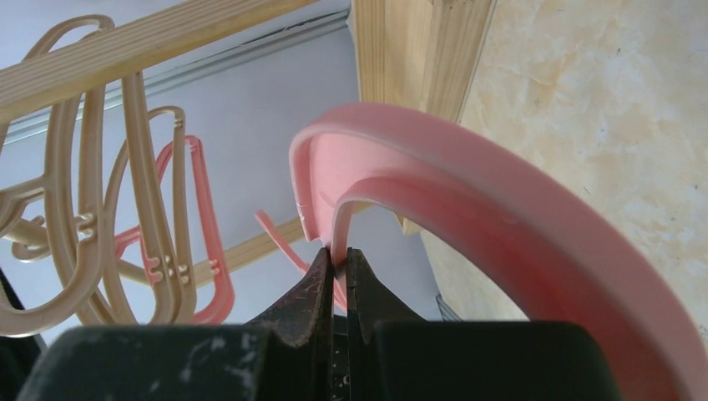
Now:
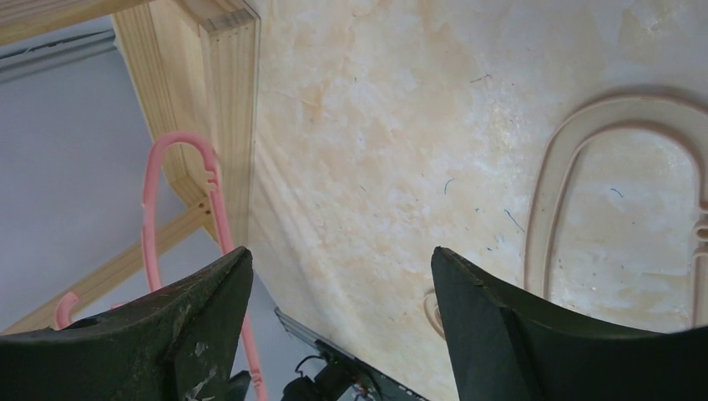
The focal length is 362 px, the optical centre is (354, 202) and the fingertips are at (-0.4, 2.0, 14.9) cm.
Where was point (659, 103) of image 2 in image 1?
out of view
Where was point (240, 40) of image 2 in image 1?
[474, 8]
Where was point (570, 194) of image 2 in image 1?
out of view
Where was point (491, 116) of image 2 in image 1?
out of view
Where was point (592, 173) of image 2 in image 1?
out of view
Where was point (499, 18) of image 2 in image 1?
out of view
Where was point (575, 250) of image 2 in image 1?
out of view
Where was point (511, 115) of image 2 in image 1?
out of view
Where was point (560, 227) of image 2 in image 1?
out of view
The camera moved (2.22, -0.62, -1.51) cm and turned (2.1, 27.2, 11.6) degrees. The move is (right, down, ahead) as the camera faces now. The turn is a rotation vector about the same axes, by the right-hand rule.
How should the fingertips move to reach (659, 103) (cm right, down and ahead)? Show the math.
Match in image 1: out of view, so can't triangulate
Depth ≈ 15.4 cm
Right of the camera ≈ 13.2 cm
Down from the camera ≈ -4.3 cm
Offset = (right, down, depth) - fingertips = (13.2, -4.3, 15.4) - (-0.4, 2.0, 14.9) = (13.6, -6.3, 0.5) cm
Between the fingers? no
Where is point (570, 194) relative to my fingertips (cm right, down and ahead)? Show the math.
Match in image 1: out of view, so can't triangulate
Depth ≈ 20.5 cm
Right of the camera ≈ 12.4 cm
Down from the camera ≈ -0.5 cm
Offset = (right, down, depth) - fingertips = (12.4, -0.5, 20.5) - (-0.4, 2.0, 14.9) = (12.8, -2.5, 5.6) cm
Between the fingers? no
